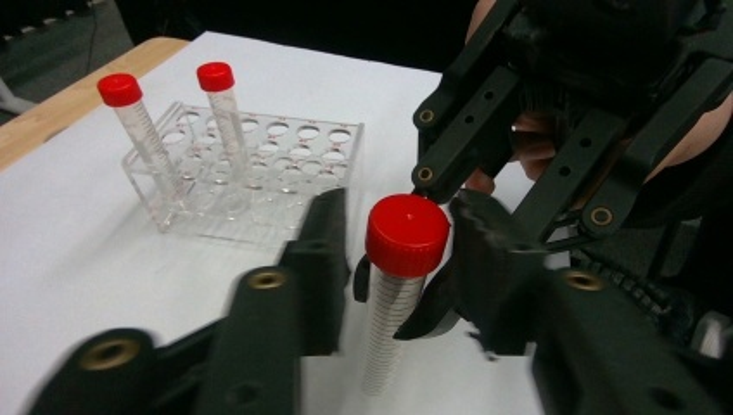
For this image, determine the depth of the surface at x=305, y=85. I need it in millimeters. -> Close to 459 millimeters.
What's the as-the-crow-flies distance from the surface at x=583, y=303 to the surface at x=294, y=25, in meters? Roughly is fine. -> Close to 1.16 meters.
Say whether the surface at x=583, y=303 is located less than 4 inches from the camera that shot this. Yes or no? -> Yes
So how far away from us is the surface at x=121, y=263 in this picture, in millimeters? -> About 282 millimeters from the camera.
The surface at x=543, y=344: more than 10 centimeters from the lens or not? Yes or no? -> No
